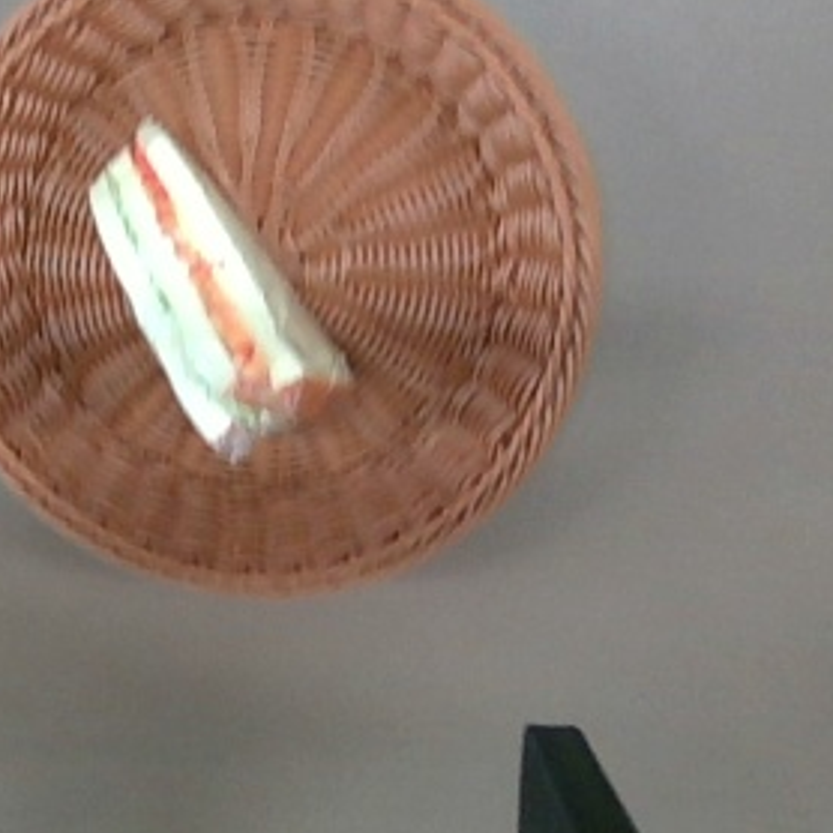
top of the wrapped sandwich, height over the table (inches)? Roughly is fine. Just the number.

5

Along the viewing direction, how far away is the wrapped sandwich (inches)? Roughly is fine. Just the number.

17

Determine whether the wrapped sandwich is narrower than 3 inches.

Yes.

